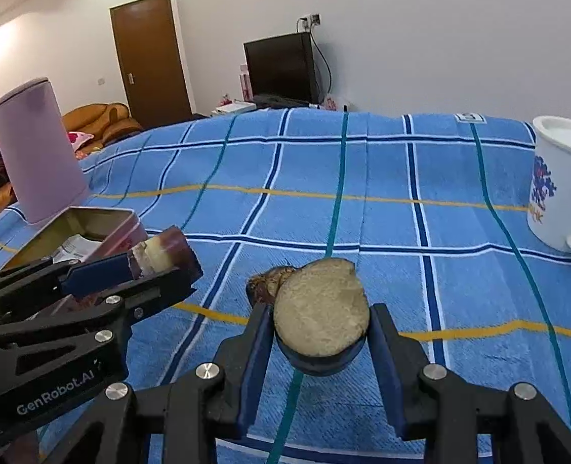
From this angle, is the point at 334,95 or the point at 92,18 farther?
the point at 92,18

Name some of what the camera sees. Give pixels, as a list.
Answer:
- lilac container (36,146)

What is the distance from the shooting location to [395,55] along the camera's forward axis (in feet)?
4.044

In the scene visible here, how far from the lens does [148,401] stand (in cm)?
7.1

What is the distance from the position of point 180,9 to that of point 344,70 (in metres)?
3.253

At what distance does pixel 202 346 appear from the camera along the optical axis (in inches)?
7.31

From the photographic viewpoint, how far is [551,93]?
701 mm

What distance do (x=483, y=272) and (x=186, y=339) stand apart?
0.208 meters

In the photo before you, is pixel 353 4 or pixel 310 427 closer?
pixel 310 427

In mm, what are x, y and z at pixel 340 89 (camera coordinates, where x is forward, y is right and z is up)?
(1646, 305, 824)

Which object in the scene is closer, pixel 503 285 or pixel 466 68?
pixel 503 285

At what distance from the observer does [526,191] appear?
251 millimetres

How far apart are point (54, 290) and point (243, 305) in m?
0.127

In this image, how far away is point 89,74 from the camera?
3164mm

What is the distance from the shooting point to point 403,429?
0.062 metres

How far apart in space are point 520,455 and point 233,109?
2.432 metres

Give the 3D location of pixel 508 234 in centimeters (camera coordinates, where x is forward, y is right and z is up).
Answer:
(21.5, 18.9, -0.2)

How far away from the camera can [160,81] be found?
12.366 ft
